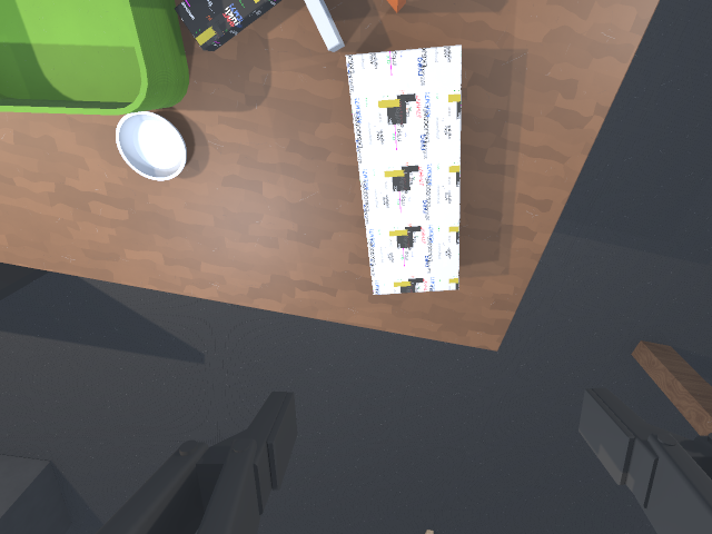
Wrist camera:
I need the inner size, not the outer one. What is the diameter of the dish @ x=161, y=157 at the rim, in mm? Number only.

69

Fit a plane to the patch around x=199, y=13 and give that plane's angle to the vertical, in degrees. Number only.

90

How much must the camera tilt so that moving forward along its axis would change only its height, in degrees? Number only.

29

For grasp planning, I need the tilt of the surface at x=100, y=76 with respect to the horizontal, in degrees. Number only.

0

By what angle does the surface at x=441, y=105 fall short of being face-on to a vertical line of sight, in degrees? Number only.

0

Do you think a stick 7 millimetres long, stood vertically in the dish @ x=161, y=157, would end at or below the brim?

Yes.

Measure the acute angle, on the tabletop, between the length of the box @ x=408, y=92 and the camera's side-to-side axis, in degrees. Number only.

83

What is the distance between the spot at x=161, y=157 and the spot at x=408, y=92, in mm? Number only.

300

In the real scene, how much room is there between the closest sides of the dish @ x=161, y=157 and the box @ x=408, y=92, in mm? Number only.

197

